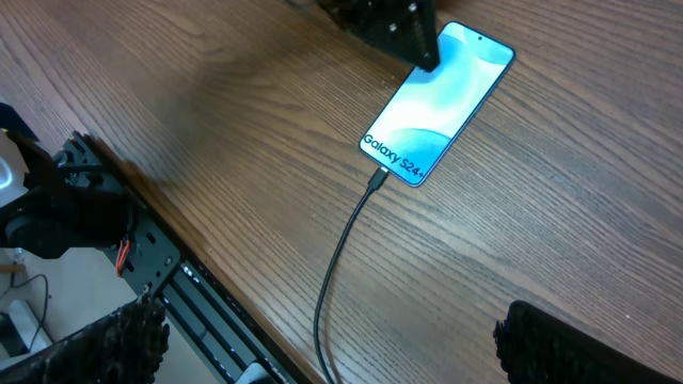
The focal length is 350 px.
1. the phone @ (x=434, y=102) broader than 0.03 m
Yes
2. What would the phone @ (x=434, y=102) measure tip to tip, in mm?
Approximately 157 mm
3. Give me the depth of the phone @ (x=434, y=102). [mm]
Approximately 332 mm
